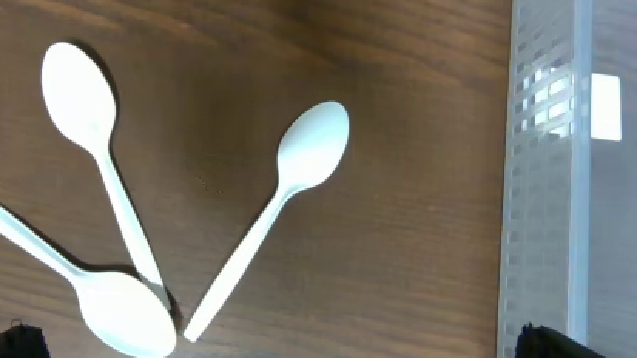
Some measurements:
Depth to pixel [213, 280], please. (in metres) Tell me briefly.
It's about 0.293 metres away.

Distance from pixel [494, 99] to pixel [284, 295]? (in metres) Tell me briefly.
approx 0.187 metres

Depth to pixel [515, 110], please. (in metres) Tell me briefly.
Somewhere near 0.329 metres.

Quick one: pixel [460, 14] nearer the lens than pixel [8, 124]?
no

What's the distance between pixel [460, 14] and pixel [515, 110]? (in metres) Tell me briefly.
I'd say 0.075 metres.

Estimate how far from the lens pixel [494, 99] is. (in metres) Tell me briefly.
Somewhere near 0.341 metres.

